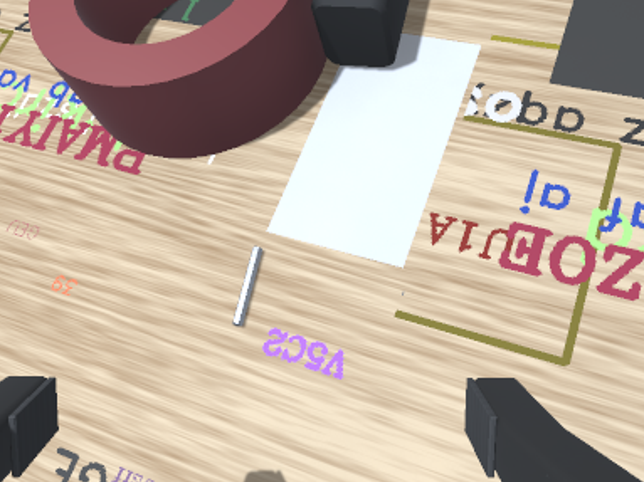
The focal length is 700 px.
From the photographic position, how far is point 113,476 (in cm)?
23.6

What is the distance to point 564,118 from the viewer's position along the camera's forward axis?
0.855 feet

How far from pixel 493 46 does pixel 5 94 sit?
0.730 ft

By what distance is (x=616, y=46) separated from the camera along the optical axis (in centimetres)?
27.0

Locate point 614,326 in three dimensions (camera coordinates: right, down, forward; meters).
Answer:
(0.094, 0.028, 0.224)

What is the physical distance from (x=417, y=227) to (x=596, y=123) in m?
0.077

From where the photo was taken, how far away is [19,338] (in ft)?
0.876

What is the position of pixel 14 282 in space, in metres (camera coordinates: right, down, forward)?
(-0.123, 0.017, 0.279)

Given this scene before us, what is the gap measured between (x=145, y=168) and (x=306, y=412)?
12.5 centimetres

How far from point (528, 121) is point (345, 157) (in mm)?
71

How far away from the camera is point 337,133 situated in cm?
27.9

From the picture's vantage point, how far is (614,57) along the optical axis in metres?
0.268

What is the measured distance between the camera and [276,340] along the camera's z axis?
0.805 feet

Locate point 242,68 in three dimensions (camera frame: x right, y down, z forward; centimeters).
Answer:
(-2.9, -6.3, 25.2)

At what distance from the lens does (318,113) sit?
285mm

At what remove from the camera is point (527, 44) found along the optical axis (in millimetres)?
279
